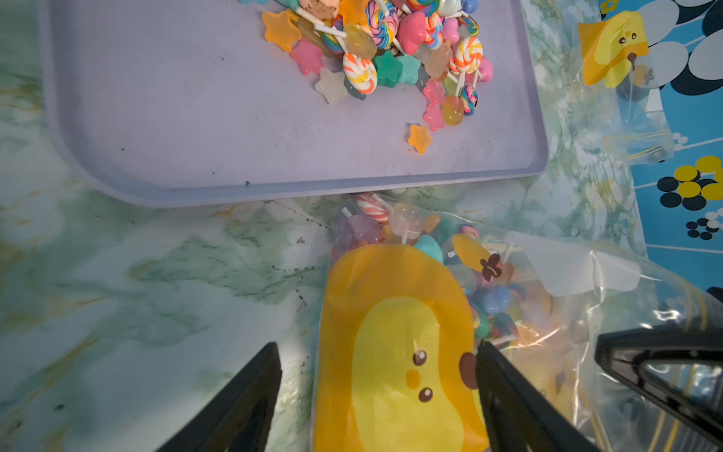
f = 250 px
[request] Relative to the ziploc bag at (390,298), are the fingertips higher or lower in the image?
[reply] lower
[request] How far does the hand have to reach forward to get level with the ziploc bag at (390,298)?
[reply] 4 cm
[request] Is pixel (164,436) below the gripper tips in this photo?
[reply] yes
